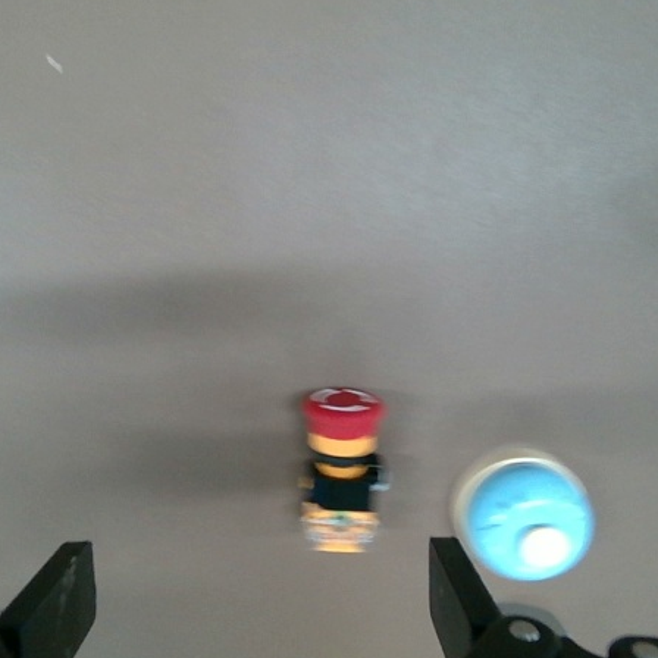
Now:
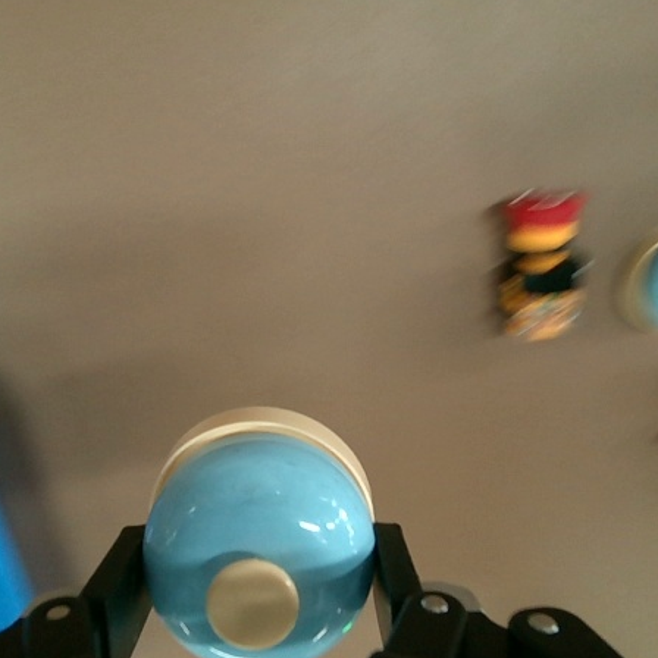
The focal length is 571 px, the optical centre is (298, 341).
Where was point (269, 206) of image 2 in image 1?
[62, 350]
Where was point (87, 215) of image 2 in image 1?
out of view
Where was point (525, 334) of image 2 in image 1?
[315, 541]
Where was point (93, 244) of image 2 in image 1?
out of view
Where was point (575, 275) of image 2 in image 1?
[372, 489]
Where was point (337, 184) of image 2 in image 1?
[134, 340]
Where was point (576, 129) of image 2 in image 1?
[405, 326]
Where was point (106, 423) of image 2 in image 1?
out of view
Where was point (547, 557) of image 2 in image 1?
out of view
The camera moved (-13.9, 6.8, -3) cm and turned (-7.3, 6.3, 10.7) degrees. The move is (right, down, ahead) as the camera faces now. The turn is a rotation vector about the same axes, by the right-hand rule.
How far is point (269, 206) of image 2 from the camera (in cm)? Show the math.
Same point in image 1: (62, 350)
Lens distortion: small
Without the rotation = (62, 350) rotated by (7.3, -6.3, -10.7) degrees = (-16, 328)
Shift in x = -16 - 269 = -285 px
Pixels from centre = -16 - 298 = -314 px
Depth = (focal length * move right - pixels from centre * move ahead) / shift = (571 * (-13.9) - (-314) * (-3)) / (-285) = (-7936.9 - 942) / (-285) = -8878.9 / (-285) = 31.2 cm
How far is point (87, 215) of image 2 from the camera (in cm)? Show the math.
Same point in image 1: out of view, so can't triangulate
Depth ~ 30.0 cm
